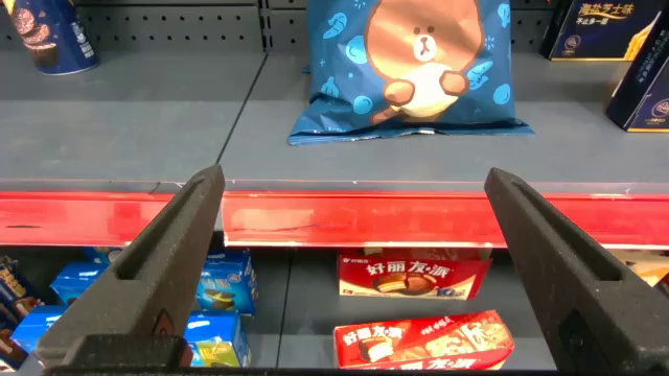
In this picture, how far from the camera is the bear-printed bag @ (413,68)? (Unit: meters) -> about 0.263 meters
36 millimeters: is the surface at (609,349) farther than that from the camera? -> yes
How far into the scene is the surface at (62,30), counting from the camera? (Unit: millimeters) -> about 377 millimeters
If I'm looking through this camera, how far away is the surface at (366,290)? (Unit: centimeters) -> about 63.3 centimeters
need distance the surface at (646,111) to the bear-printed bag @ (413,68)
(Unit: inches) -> about 8.3 inches
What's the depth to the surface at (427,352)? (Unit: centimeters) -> about 45.3 centimeters
